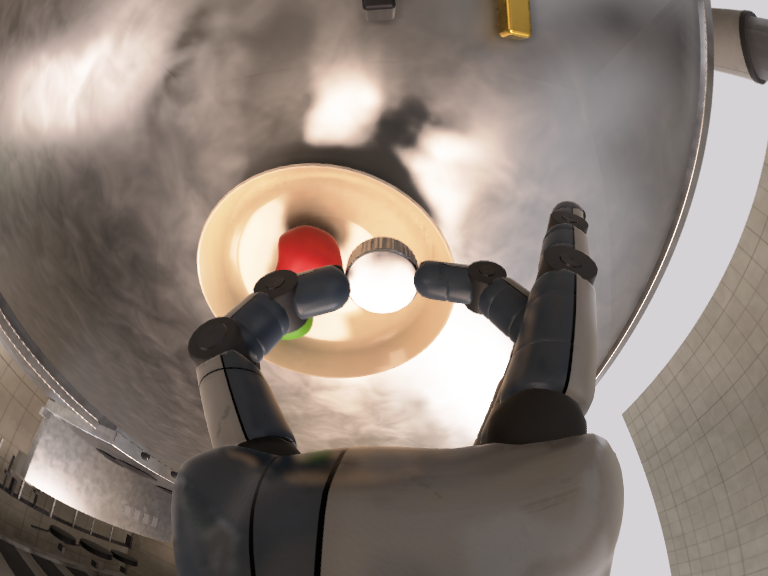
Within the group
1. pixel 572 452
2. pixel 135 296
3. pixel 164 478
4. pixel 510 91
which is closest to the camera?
pixel 572 452

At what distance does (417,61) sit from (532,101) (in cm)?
9.4

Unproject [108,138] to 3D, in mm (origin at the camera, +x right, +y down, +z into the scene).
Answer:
(-274, -149, 166)

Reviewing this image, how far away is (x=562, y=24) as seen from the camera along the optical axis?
12.6 cm

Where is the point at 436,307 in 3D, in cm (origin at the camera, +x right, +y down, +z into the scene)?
(4.6, 1.7, 25.3)

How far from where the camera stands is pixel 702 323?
1607mm

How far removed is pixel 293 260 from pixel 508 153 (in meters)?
0.19

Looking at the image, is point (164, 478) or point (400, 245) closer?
point (400, 245)

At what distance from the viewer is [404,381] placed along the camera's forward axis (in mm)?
388

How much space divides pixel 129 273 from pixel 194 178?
0.18 meters

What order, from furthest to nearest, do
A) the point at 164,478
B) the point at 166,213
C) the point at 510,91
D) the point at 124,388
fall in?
the point at 164,478 > the point at 124,388 > the point at 166,213 > the point at 510,91

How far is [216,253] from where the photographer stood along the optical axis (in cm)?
21.8

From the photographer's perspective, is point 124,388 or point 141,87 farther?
point 124,388

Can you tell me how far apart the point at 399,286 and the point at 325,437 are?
50.9cm

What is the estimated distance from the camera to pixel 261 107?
177mm

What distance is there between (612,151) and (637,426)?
14.103 ft

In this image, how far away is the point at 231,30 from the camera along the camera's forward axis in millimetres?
133

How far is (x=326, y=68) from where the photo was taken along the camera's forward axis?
162mm

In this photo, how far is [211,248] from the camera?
20.9 cm

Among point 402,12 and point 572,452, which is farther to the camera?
point 402,12

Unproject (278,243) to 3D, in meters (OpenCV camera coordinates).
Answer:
(-0.086, -0.036, 0.222)

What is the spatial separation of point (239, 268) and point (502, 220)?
24.6 centimetres

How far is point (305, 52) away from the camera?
0.502ft
